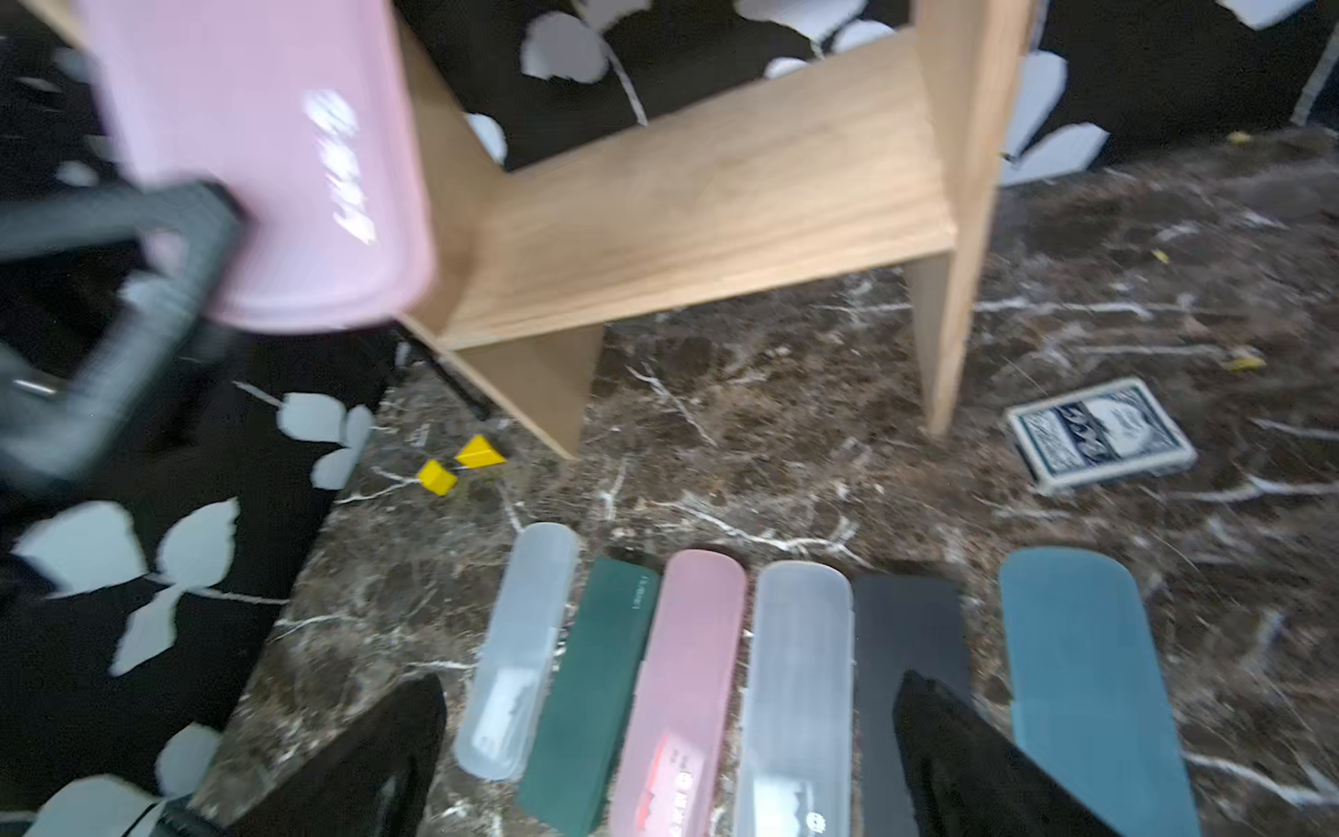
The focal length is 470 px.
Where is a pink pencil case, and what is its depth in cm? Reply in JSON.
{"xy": [676, 727], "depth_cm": 37.5}
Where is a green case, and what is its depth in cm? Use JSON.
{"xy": [583, 719], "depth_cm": 40.0}
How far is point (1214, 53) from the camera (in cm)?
40.4
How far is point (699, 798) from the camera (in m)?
0.35
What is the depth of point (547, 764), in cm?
39.4
